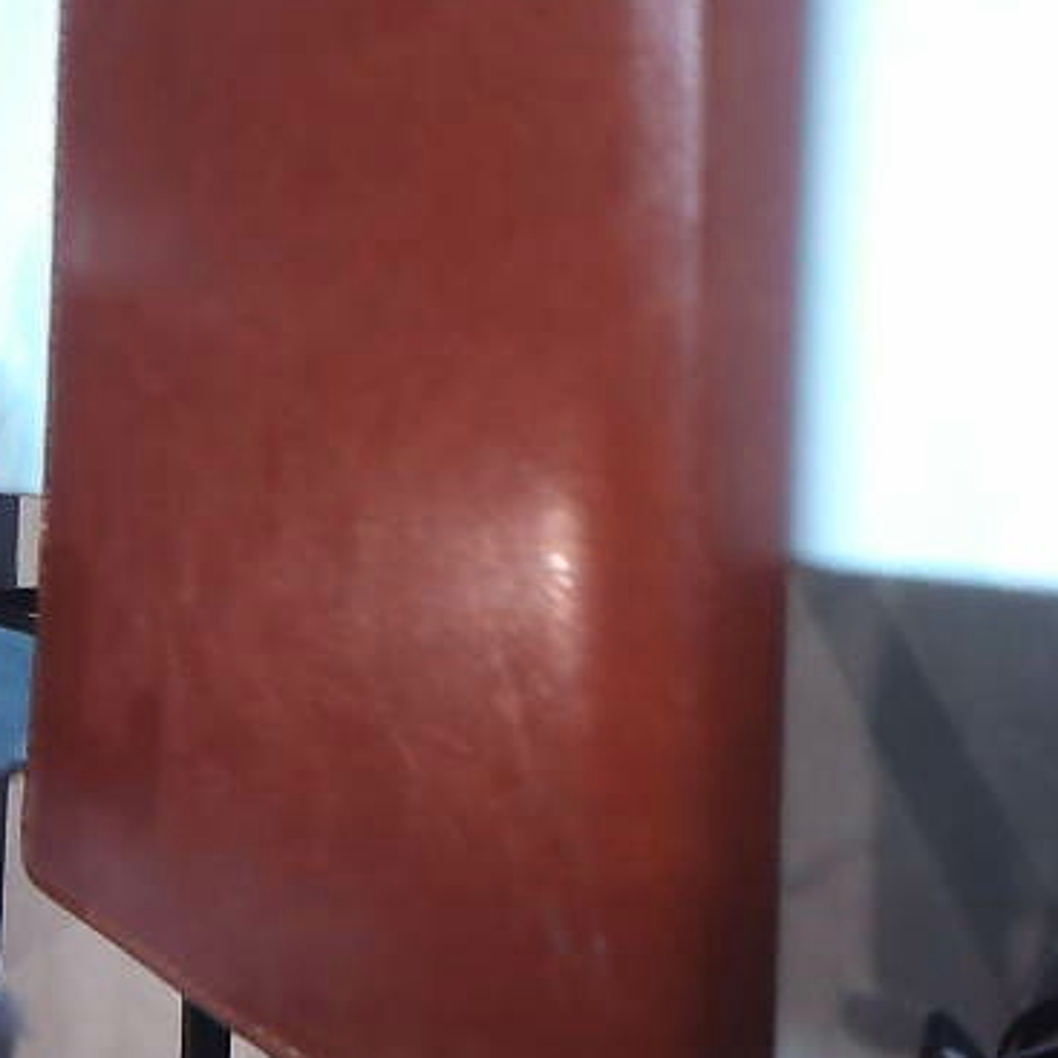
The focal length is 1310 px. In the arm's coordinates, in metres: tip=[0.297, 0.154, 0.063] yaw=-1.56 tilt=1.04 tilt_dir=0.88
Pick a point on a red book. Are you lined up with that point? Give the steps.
Red book: at (390, 465)
Where the gripper would land if it went straight down: (699, 942)
Gap right in the image ≈ -0.041 m
Gap up in the image ≈ 0.041 m
Image right, in the arm's axes = (cos(yaw), sin(yaw)) = (cos(-1.56), sin(-1.56)) = (0.011, -1.000)
Image up, in the arm's axes = (-sin(yaw), cos(yaw)) = (1.000, 0.011)
Move = gap right × image right + gap up × image up = -0.041 × (0.011, -1.000) + 0.041 × (1.000, 0.011) = (0.041, 0.041) m
New position = tip + move = (0.297, 0.154) + (0.041, 0.041) = (0.338, 0.195) m
Length of the move = √(0.041² + 0.041²) = 0.058 m
Lined up (within 0.02 m)? 0.058 ≥ 0.02, so no
